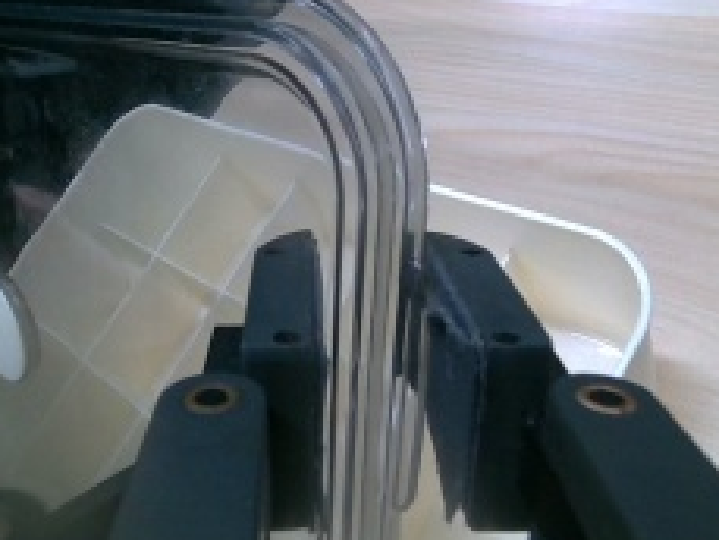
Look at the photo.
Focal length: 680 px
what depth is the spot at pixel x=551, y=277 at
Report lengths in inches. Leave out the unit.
10
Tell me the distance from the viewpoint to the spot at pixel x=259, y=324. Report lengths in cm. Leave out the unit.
8
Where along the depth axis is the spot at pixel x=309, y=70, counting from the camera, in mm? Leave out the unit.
96
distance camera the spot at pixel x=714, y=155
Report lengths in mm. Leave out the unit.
289
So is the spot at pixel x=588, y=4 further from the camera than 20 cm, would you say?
Yes
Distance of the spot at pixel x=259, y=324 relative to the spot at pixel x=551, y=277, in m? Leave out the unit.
0.19
